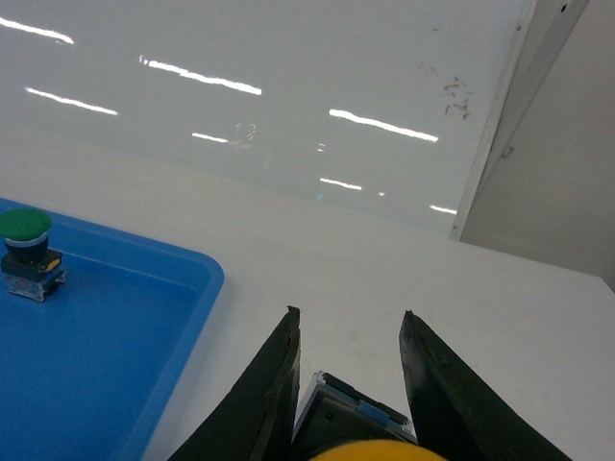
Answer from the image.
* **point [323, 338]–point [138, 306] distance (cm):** 18.0
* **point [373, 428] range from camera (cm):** 9.7
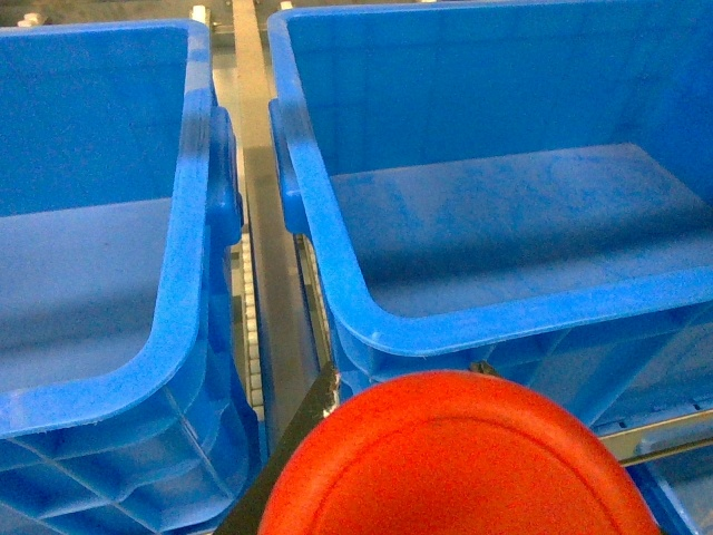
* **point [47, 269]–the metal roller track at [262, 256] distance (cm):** 17.9
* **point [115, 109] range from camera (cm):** 35.7
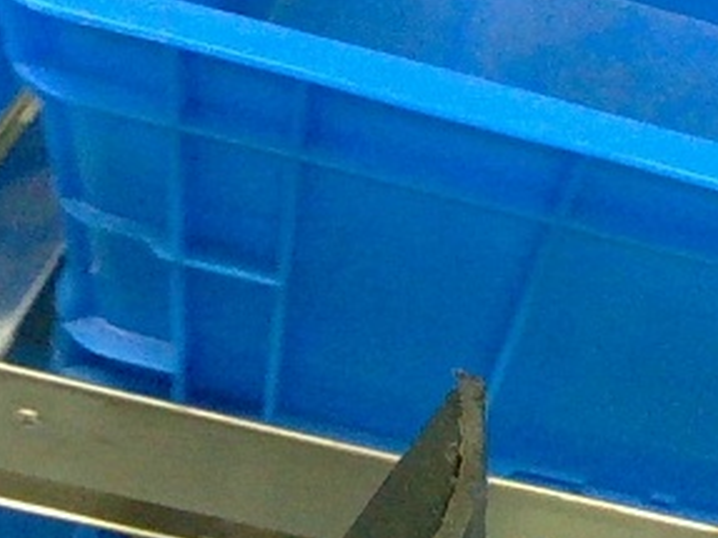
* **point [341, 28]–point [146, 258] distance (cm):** 24.3
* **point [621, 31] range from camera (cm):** 51.2
